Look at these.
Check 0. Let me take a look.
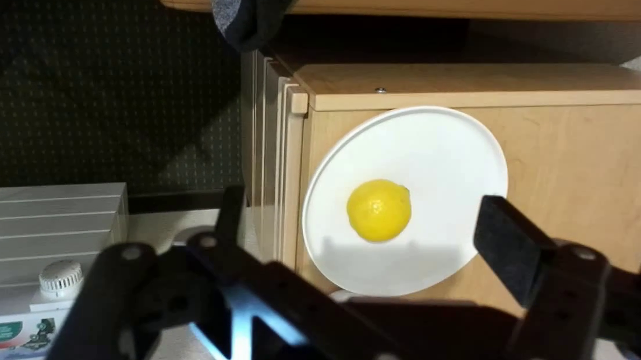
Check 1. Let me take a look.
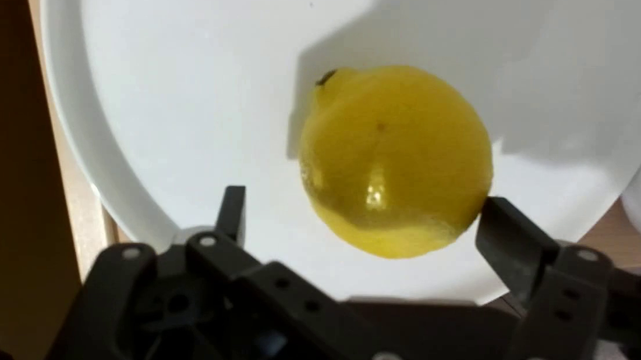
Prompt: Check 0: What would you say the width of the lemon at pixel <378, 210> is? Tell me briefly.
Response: Around 2.8 inches across.

